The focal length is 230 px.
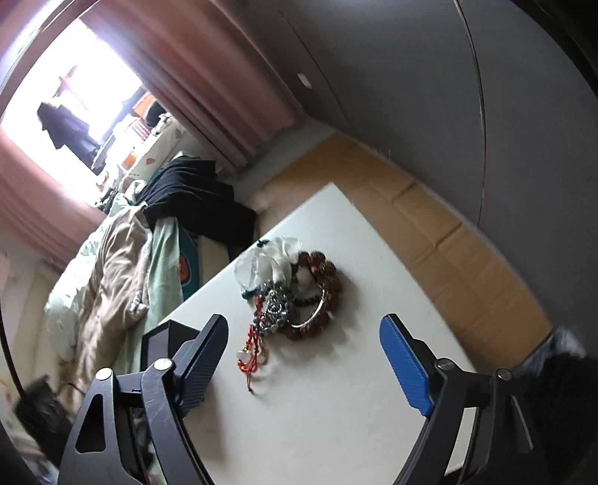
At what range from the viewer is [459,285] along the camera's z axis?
536 millimetres

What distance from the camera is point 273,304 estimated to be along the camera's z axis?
0.248 meters

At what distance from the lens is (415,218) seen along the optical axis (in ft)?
2.319

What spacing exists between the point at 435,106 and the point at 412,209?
392 mm

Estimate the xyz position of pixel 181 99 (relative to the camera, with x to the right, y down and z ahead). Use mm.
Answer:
(-734, -958, 1012)

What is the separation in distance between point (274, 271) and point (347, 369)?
13.5 centimetres

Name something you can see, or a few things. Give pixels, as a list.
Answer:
- silver bangle (316, 313)

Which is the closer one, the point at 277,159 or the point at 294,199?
the point at 294,199

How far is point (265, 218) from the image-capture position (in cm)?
114.2

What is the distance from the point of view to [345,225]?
0.271 m

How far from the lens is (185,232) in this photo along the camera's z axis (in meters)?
0.803

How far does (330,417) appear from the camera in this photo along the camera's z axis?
17.7 centimetres

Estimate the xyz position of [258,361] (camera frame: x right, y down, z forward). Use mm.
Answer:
(-51, 122, 246)

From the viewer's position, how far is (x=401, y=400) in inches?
6.07

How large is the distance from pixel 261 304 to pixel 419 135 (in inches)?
25.06

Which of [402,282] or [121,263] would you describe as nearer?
[402,282]

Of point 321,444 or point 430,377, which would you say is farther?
point 321,444

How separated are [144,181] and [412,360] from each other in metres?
1.739
